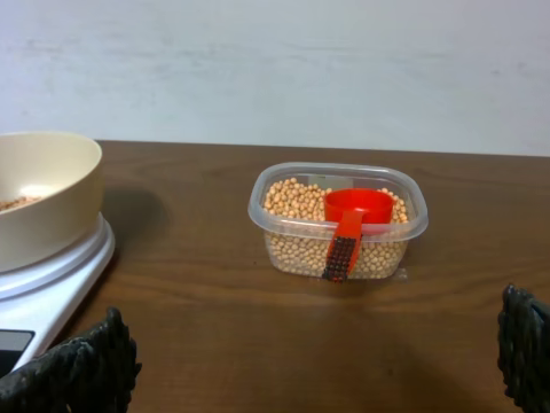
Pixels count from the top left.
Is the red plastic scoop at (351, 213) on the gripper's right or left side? It's right for the red plastic scoop at (351, 213).
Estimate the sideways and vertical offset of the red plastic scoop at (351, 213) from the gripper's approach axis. Go 3.8 centimetres right and 6.5 centimetres down.
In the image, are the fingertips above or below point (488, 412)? The fingertips appear above point (488, 412) in the image.
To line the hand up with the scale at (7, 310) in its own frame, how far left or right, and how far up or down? Move 22.5 centimetres left and 11.7 centimetres down.
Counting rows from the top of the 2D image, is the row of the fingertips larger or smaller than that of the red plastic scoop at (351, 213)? The row number is larger for the fingertips.
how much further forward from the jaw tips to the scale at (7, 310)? Close to 14.7 centimetres.
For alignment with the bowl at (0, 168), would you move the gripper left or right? left
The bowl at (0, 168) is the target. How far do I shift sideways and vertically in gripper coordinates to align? It's 30.3 centimetres left and 4.8 centimetres down in the gripper's frame.
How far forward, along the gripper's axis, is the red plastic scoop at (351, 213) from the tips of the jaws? 20.7 centimetres more.
